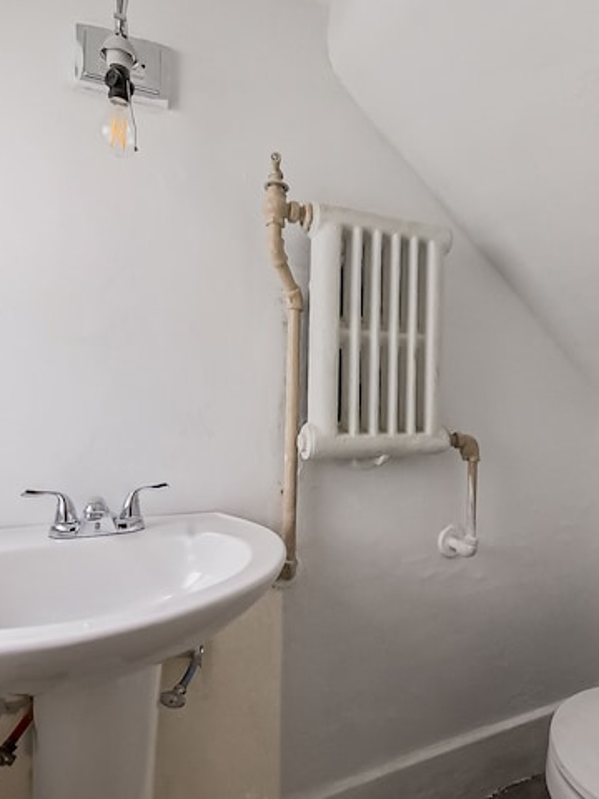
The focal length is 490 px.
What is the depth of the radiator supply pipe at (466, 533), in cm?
121.2
